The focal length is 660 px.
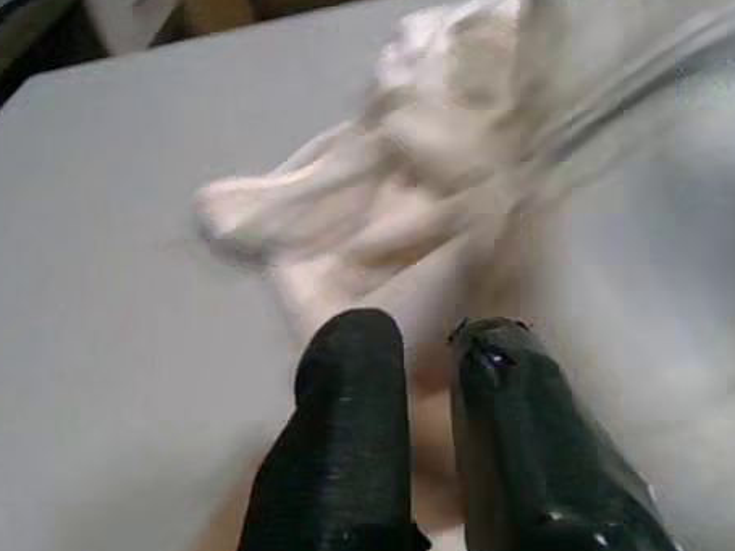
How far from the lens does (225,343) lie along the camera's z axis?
28.4 centimetres

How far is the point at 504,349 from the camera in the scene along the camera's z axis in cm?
7.5

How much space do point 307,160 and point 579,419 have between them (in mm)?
333

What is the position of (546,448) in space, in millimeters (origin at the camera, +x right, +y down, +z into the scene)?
(17, 17, 63)

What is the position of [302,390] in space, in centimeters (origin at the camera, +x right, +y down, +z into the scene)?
(-0.8, 1.4, 8.1)

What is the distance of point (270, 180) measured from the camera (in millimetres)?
357

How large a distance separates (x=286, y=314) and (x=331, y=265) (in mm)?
33

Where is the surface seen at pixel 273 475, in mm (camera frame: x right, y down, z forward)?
(-9, 20, 65)

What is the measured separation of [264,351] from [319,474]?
0.217m

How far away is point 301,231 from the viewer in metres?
0.321

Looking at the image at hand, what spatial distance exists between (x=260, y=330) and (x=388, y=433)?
222 mm

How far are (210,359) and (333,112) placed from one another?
8.06 inches

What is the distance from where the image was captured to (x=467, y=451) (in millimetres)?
77

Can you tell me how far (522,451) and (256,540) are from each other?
0.086 feet

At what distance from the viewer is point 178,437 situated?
248 mm

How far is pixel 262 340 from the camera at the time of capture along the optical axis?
0.921 feet

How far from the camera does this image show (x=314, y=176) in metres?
0.341

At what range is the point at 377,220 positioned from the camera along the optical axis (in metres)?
0.311
